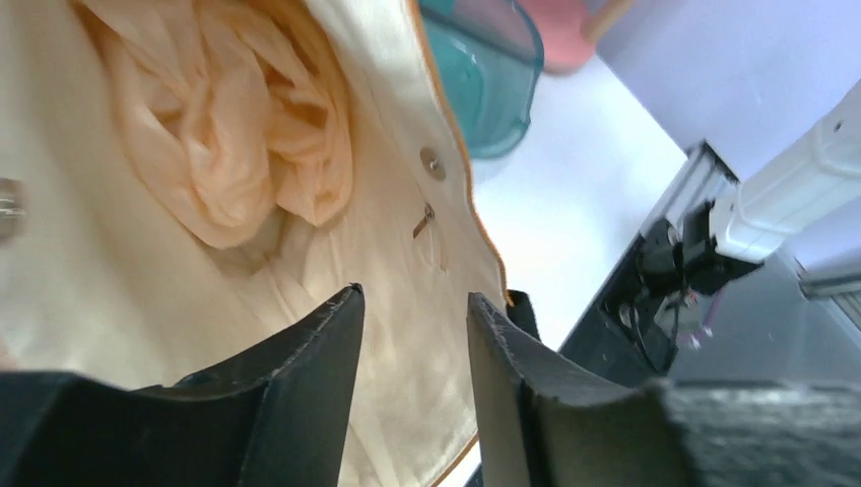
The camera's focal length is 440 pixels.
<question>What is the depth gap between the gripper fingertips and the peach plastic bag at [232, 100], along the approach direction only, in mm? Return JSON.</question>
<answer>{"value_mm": 139}</answer>
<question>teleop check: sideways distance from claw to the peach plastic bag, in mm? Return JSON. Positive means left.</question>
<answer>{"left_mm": 108}</answer>
